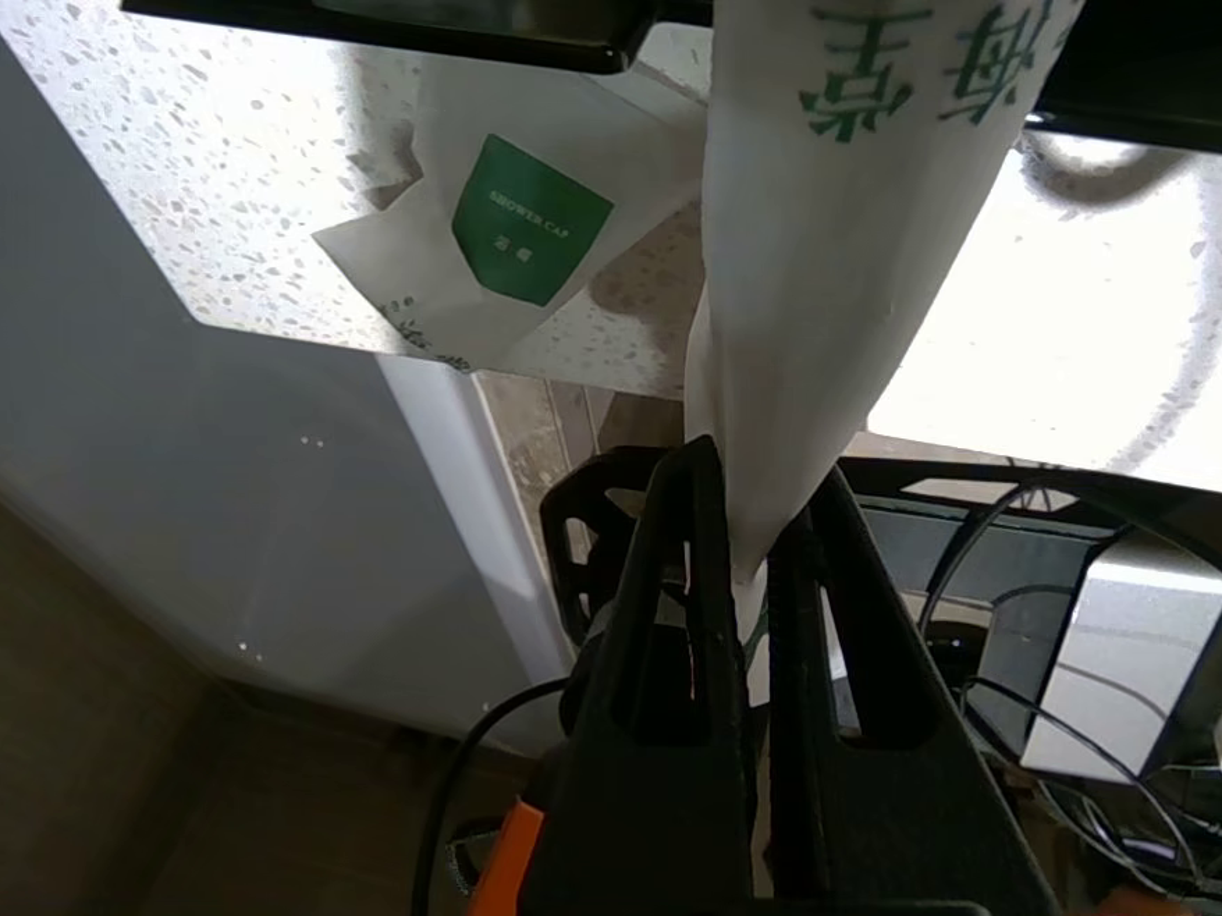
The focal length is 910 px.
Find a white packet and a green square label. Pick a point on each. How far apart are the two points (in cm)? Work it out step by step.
White packet: pixel (560, 155), depth ≈ 18.3 cm
Green square label: pixel (529, 217), depth ≈ 18.7 cm
Offset in the image plane ≈ 1.3 cm
Depth offset = 18.7 − 18.3 = 0.4 cm
Distance = √(offset in the image plane² + depth offset²) = √(1.3² + 0.4²) = 1.4 cm
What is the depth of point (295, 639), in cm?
138.0
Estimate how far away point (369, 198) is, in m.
0.239
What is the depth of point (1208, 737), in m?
0.397
